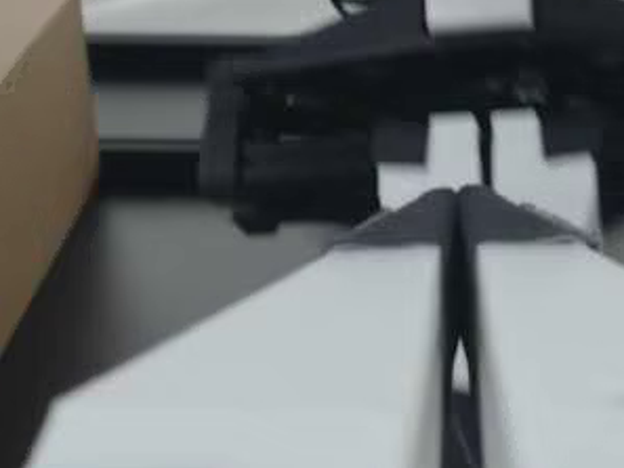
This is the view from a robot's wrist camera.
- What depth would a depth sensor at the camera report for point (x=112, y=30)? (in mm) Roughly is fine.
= 992
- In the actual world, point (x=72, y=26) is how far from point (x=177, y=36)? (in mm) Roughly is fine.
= 201
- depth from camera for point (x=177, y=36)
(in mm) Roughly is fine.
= 936
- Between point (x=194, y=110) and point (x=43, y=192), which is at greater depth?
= point (x=194, y=110)
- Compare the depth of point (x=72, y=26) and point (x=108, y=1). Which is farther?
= point (x=108, y=1)
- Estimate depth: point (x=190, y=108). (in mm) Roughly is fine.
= 883
